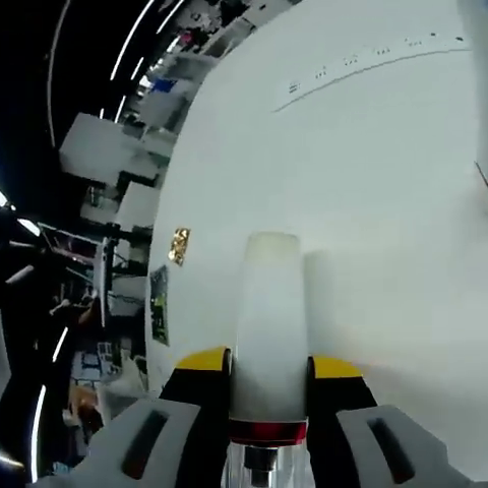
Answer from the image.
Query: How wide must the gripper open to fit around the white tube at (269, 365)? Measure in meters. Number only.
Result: 0.033
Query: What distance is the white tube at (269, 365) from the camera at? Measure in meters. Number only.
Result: 0.087
